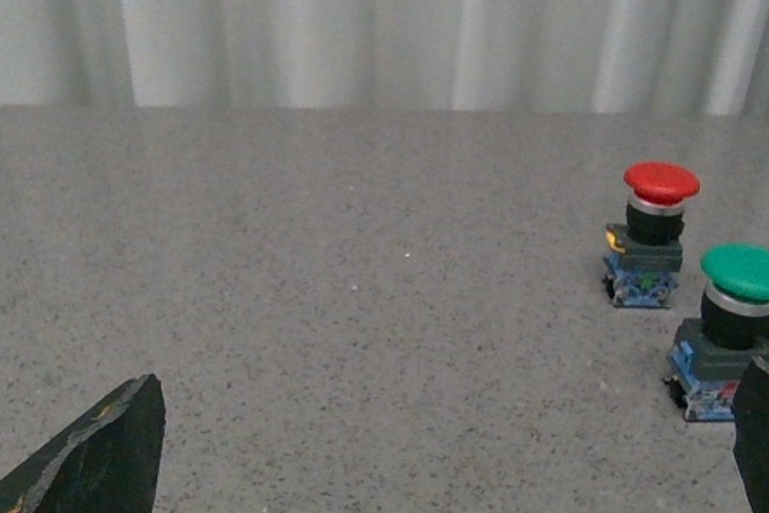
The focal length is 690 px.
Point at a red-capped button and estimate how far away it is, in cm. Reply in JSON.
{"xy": [664, 184], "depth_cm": 35.4}
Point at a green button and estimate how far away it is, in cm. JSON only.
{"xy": [752, 274], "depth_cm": 27.9}
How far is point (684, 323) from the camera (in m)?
0.314
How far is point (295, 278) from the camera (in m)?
0.411
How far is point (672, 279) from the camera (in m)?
0.379
